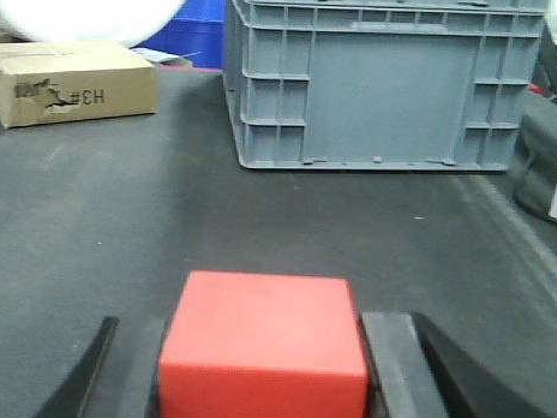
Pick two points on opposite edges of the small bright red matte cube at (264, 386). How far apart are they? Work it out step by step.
True span: about 3.2 cm
Endpoints: (160, 386), (366, 386)
Span in the image = 366 - 160 = 206 px
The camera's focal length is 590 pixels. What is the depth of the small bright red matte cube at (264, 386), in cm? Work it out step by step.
Depth = focal length * true span / span in the image = 590 * 3.2 / 206 = 9.2 cm
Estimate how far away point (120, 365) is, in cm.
9.3
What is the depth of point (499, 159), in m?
0.85
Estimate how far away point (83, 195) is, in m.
0.74
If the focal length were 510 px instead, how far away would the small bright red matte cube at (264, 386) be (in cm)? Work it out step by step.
Depth = focal length * true span / span in the image = 510 * 3.2 / 206 = 7.9 cm
